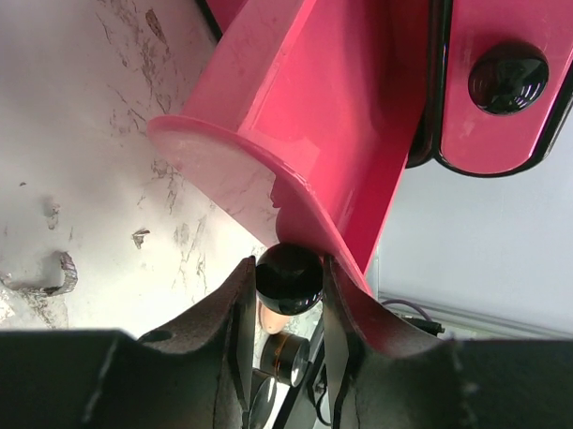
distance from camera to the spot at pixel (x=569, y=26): 5.6 in
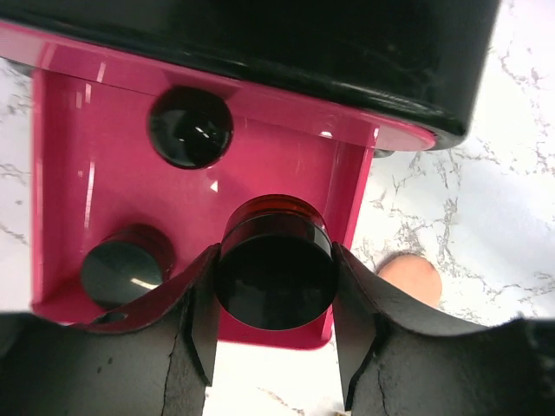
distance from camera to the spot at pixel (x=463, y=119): 4.2 in
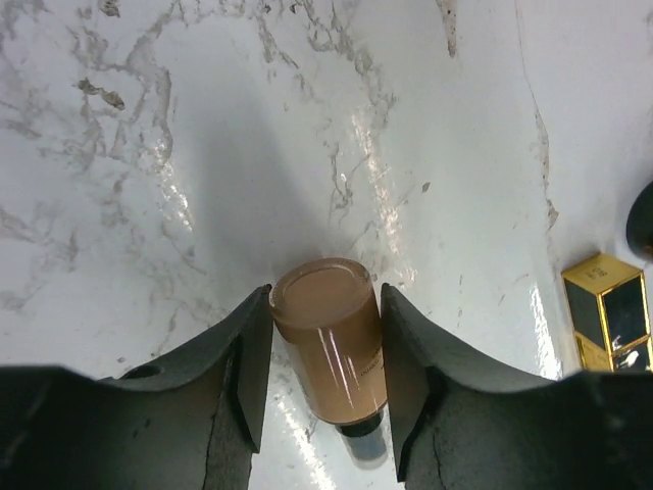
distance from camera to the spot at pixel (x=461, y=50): 5.7 in
